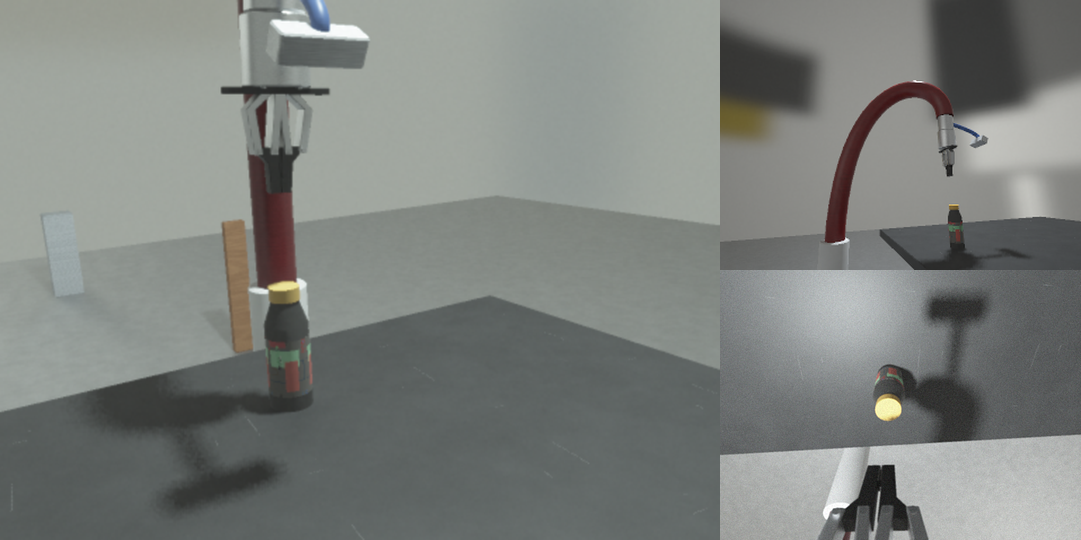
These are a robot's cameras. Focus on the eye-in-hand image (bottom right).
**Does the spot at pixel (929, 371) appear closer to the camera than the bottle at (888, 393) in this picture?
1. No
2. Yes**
1. No

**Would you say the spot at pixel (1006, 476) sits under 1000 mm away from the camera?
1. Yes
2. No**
2. No

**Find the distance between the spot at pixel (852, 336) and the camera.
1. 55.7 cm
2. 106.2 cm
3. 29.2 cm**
3. 29.2 cm

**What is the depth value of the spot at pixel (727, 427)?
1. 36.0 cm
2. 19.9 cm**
1. 36.0 cm

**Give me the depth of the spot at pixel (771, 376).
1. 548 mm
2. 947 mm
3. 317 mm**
3. 317 mm

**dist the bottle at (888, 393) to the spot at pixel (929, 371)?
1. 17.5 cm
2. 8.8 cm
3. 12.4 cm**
3. 12.4 cm

